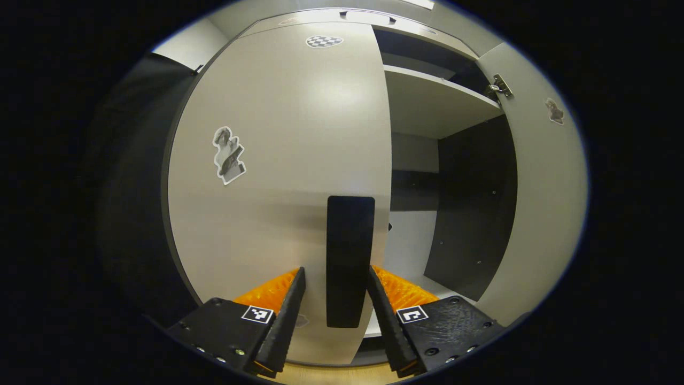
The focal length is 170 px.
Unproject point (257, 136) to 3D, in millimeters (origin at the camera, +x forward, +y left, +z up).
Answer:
(130, 74, 59)

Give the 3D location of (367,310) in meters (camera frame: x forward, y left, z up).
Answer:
(0.139, -0.028, -0.137)

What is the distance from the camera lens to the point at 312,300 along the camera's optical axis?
0.141m

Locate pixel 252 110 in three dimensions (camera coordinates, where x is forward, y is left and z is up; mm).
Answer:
(128, 84, 91)

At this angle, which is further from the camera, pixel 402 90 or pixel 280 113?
pixel 402 90

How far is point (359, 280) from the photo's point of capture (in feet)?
0.375

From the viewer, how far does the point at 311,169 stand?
134mm

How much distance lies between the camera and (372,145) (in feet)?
0.438

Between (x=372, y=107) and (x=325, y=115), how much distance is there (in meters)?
0.043

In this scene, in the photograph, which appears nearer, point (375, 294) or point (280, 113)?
point (375, 294)

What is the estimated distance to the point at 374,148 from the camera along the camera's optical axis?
0.134 m

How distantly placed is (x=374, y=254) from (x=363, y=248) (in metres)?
0.035

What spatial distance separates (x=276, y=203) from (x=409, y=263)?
370 mm

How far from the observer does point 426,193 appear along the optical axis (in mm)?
369

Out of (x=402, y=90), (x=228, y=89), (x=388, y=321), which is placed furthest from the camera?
(x=402, y=90)

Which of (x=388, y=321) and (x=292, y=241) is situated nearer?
(x=388, y=321)

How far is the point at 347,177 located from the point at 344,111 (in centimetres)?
6.6

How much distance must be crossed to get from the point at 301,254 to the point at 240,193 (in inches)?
3.21

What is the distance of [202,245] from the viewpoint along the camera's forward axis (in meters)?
0.134

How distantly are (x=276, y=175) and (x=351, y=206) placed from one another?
0.071 metres

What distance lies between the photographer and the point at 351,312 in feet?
0.379

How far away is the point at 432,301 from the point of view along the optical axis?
7.1cm

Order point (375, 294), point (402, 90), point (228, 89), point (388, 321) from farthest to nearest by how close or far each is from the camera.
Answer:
1. point (402, 90)
2. point (228, 89)
3. point (375, 294)
4. point (388, 321)
